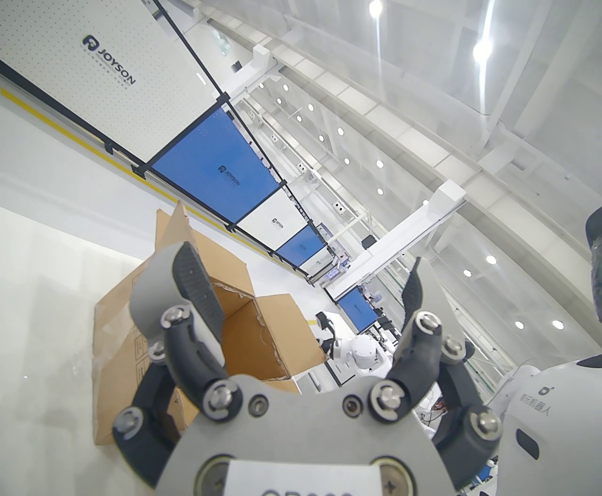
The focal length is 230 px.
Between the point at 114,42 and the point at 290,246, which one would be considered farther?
the point at 290,246

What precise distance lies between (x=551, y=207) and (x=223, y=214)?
6.269m

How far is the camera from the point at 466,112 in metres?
4.397

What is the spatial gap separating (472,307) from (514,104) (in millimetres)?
6023

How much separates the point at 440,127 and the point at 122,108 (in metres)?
6.029

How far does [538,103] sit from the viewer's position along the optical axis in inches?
127.12

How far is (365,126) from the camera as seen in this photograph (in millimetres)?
6709

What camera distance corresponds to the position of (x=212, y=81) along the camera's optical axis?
79.25 inches

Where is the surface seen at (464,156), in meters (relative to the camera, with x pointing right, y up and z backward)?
(3.605, 2.101, -5.012)

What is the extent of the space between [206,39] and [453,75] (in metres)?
7.758

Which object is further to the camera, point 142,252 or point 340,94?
point 340,94

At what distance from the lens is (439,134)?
5.287 meters

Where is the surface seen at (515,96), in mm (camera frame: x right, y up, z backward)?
(3544, 2591, -3463)

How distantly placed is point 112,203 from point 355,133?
7047mm

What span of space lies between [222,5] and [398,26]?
716.0 centimetres

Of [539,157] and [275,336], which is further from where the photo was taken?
[539,157]

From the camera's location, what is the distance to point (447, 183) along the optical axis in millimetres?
4952

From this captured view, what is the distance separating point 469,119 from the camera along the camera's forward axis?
14.596 feet

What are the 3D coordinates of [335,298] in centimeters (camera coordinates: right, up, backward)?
(82.6, -147.1, -650.6)

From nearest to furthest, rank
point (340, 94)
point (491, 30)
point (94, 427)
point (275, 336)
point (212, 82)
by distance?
1. point (94, 427)
2. point (275, 336)
3. point (212, 82)
4. point (491, 30)
5. point (340, 94)

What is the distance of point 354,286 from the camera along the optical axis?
6.504 meters

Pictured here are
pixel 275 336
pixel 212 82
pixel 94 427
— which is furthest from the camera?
pixel 212 82

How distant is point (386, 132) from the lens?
582.5 centimetres
